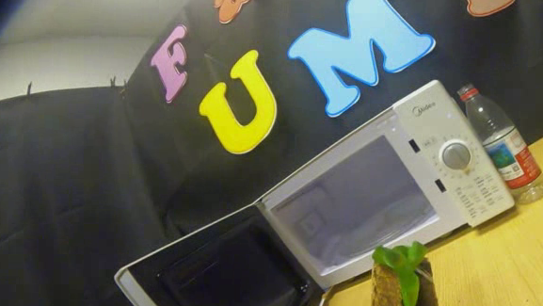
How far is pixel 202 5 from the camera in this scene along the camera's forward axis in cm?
116.9

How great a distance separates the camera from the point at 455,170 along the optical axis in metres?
0.360

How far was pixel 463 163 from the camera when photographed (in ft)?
1.144

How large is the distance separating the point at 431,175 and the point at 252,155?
670mm

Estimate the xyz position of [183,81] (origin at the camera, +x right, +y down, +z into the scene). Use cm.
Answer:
(-38.9, -33.2, 121.2)

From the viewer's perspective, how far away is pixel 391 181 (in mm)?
440

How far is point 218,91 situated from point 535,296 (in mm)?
1073

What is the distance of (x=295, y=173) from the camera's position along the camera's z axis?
533 millimetres

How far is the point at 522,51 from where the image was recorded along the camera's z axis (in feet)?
1.684

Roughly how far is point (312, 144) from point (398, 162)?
0.450 m

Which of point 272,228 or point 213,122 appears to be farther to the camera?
point 213,122

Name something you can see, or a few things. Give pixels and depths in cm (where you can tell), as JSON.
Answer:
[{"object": "water bottle", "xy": [505, 145]}, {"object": "white microwave", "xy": [400, 177], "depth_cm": 43.0}]

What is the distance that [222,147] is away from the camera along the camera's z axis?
1.075 meters

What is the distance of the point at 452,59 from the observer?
2.017 ft

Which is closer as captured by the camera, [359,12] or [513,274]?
[513,274]

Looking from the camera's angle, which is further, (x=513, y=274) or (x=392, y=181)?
(x=392, y=181)

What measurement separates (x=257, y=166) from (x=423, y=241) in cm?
64.8

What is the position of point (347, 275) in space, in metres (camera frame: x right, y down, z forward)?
(0.129, 0.260, 0.519)
